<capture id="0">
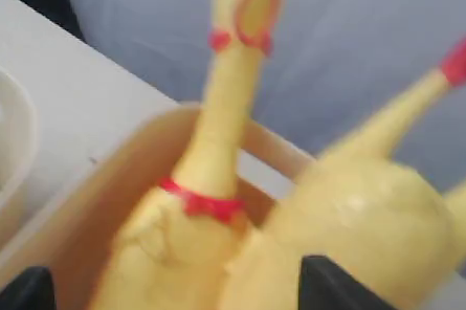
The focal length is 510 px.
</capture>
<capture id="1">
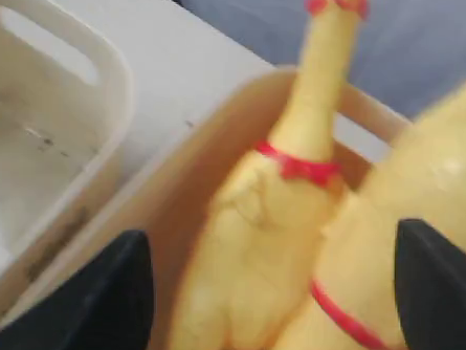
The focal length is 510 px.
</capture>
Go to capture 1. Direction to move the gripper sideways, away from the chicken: left.
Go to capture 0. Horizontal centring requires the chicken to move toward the left.
